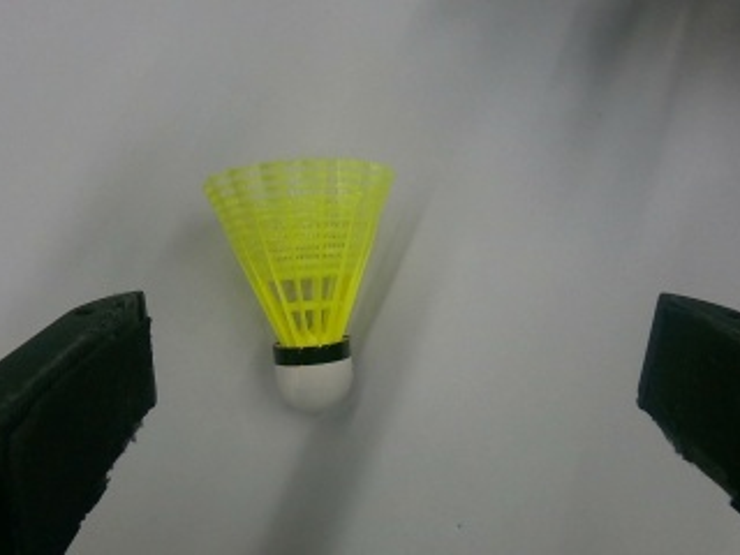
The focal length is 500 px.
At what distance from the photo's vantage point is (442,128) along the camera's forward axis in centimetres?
22.8

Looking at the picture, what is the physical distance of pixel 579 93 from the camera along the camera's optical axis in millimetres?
239

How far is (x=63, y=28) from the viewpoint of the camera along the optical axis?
228mm

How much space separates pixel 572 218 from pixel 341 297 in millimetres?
115

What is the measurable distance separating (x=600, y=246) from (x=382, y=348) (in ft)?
0.341

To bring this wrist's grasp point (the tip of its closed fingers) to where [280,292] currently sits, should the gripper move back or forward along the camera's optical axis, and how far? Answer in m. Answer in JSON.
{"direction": "forward", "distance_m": 0.047}

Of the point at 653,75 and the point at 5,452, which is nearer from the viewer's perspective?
the point at 5,452

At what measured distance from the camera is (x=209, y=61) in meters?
0.229

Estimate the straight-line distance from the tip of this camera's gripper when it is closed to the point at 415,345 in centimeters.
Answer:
8.7

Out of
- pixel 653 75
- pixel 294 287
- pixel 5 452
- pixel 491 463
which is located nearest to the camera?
pixel 5 452

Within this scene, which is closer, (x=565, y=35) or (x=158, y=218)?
(x=158, y=218)

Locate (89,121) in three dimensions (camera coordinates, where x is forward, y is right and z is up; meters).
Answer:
(0.215, -0.123, 0.069)

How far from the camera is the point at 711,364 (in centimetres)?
7.8

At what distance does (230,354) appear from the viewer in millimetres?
190

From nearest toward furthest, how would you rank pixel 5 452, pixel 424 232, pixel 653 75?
pixel 5 452 < pixel 424 232 < pixel 653 75

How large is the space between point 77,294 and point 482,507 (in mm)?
173

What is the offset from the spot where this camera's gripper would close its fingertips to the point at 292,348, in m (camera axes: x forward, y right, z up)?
(0.050, -0.031, -0.016)

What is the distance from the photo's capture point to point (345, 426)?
0.611 feet

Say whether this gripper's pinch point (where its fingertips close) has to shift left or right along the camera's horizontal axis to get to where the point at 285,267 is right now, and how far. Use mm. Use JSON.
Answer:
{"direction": "left", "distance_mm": 32}

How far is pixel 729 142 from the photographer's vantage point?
237 mm

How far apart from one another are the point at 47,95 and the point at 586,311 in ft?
0.822

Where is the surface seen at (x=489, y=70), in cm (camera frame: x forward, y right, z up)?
(23.9, 5.6, 9.8)

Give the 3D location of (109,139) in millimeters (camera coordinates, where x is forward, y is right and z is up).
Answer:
(213, -113, 60)

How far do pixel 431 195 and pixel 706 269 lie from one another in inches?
4.77

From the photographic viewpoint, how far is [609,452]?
19.2 cm
